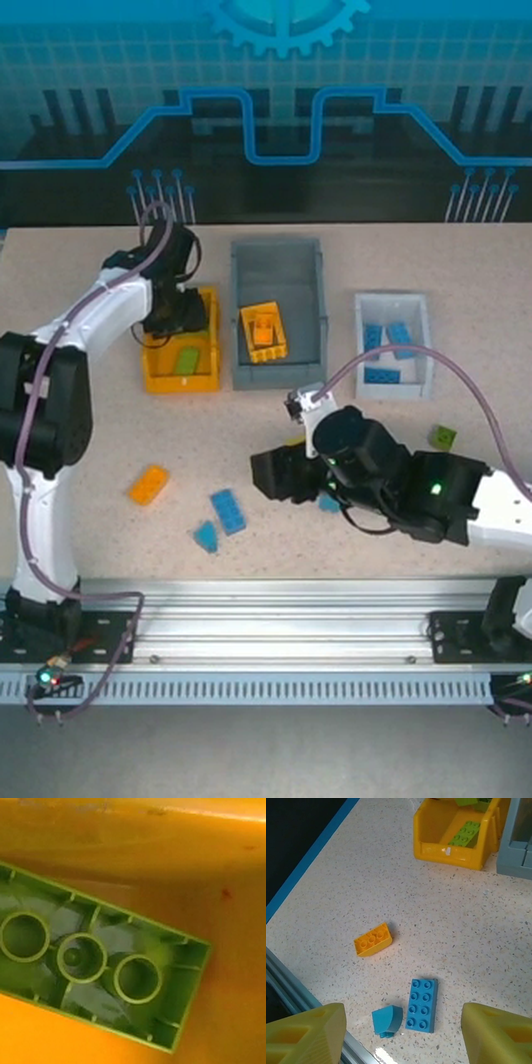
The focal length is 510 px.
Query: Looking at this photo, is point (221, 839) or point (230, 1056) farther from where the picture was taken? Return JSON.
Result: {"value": "point (230, 1056)"}
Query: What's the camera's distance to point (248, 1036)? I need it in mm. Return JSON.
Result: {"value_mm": 118}
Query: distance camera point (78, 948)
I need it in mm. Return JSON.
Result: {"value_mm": 131}
